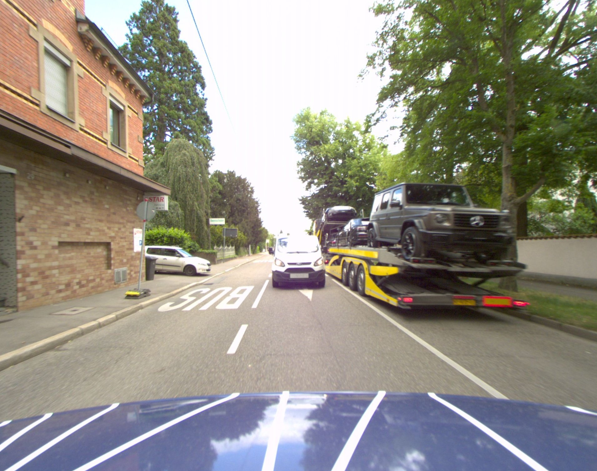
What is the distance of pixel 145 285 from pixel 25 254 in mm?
5346

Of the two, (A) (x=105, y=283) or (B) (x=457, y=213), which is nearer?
(B) (x=457, y=213)

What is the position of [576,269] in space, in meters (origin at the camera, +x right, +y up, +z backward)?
(9.63, -1.21, -10.27)

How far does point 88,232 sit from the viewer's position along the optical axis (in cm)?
817

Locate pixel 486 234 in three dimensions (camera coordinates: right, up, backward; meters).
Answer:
(3.04, 0.00, -4.76)

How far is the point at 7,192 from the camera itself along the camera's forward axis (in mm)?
5801

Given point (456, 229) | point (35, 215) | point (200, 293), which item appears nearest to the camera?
point (456, 229)

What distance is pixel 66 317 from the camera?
20.5 feet

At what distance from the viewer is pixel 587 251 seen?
995 centimetres

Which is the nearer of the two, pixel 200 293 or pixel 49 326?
pixel 49 326

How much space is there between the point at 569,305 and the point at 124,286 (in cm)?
1337

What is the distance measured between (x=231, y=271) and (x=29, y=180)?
13.5 metres

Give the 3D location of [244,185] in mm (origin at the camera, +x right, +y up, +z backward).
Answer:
(-8169, 7416, -43037)

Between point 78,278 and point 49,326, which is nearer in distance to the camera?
point 49,326

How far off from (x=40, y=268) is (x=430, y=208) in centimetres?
895

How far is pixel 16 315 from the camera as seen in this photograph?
5789mm

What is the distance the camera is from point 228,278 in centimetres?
1525

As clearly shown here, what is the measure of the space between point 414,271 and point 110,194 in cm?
948

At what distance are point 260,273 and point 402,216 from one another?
38.5 feet

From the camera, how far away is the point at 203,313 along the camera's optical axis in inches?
284

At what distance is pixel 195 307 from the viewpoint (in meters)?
8.01

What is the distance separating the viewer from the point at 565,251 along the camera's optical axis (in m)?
10.7

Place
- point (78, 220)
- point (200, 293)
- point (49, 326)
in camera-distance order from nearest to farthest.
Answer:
point (49, 326) < point (78, 220) < point (200, 293)
